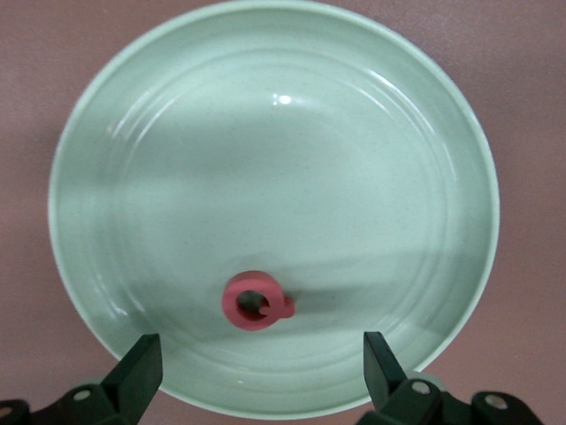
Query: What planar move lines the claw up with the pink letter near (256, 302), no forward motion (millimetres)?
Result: 4 to the left, 11 up
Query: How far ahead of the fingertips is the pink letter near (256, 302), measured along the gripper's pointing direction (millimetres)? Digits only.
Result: 20
